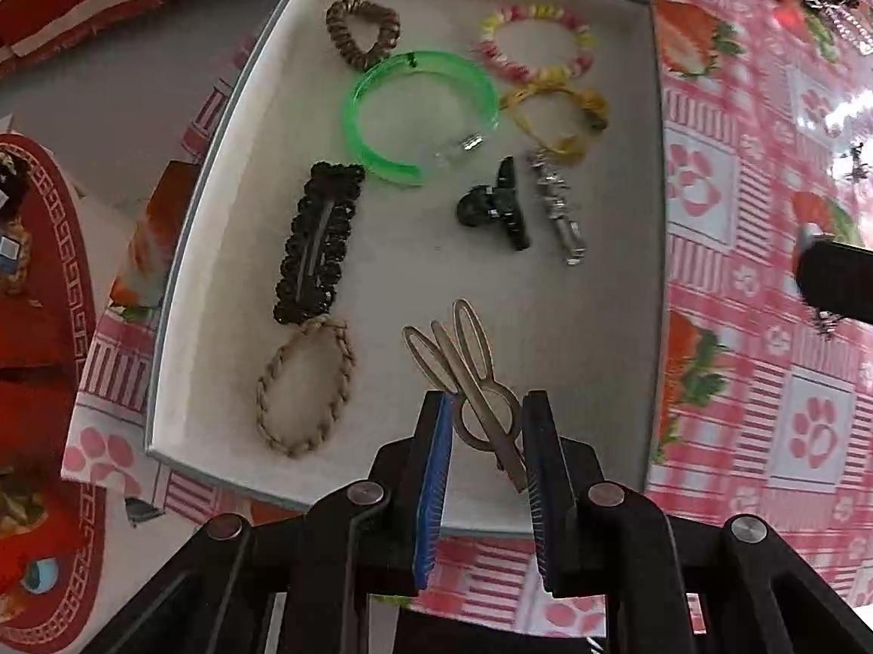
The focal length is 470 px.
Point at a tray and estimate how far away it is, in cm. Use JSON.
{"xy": [577, 333], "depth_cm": 21.0}
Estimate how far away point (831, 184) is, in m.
0.27
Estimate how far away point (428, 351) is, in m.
0.20
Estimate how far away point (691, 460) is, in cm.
21.1
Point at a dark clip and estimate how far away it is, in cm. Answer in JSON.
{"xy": [497, 204], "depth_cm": 20.5}
